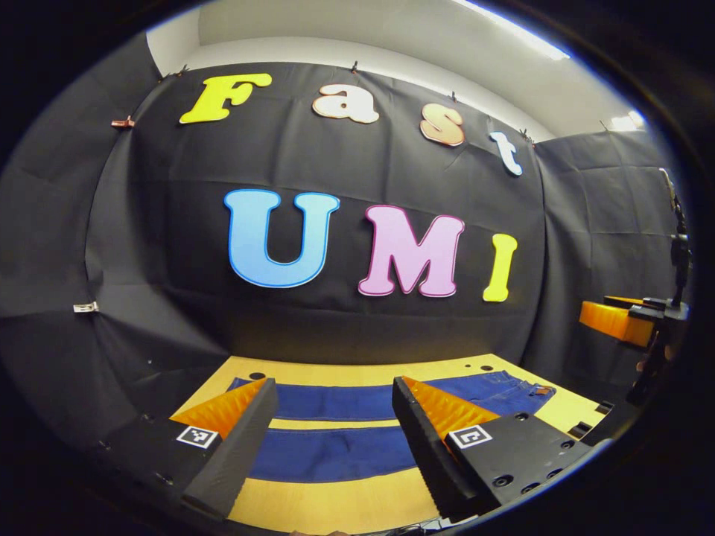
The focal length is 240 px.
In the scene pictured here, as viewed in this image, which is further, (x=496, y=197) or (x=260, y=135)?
(x=496, y=197)

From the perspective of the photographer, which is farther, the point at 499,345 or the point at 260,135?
the point at 499,345

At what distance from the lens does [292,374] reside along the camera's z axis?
710mm

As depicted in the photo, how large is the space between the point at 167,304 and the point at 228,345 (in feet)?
0.899

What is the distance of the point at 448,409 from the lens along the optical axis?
10.3 cm

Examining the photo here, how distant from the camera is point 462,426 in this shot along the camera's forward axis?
0.082 metres

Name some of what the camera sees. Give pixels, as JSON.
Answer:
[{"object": "waist", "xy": [529, 390]}, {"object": "wooden tabletop", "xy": [335, 507]}]

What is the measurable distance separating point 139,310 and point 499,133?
72.15 inches

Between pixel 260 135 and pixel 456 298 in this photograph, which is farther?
pixel 456 298

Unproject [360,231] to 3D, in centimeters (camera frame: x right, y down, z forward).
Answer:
(1.2, -13.1, 75.4)

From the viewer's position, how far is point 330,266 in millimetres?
739

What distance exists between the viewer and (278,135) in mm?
645

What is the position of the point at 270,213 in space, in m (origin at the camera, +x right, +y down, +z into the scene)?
(-0.261, -0.192, 0.674)

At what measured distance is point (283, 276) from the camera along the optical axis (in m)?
0.687

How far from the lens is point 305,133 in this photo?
2.235 feet

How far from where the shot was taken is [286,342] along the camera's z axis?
0.747m

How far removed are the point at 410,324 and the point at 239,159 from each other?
0.867 meters

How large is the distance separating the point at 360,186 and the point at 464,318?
0.691 meters
